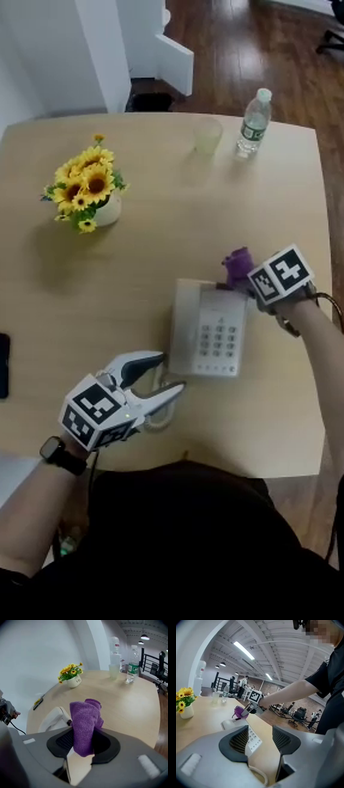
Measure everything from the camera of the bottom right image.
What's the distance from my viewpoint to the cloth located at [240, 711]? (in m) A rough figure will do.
0.31 meters
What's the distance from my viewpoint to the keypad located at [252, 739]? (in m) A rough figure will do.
0.24 meters
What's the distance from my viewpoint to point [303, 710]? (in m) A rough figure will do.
2.72 meters
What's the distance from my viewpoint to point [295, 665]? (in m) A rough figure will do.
1.84 meters
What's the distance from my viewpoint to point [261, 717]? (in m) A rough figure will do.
2.36 meters
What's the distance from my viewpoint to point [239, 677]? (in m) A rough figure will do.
5.07 meters
